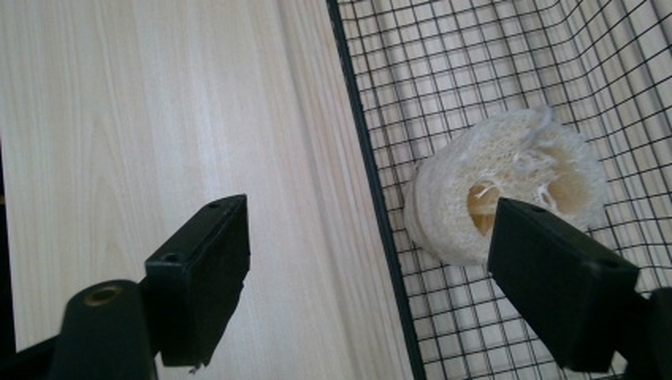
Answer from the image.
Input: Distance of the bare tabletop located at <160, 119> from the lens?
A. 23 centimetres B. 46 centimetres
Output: A.
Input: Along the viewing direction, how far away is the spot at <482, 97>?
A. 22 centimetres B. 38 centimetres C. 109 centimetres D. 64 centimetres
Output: A.
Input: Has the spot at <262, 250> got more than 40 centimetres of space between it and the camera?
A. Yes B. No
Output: B.
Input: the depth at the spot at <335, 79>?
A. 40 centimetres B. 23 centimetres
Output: B.
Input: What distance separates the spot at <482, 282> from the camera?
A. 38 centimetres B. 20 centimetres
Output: B.
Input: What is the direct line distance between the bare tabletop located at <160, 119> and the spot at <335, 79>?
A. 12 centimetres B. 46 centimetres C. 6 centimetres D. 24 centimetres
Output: A.
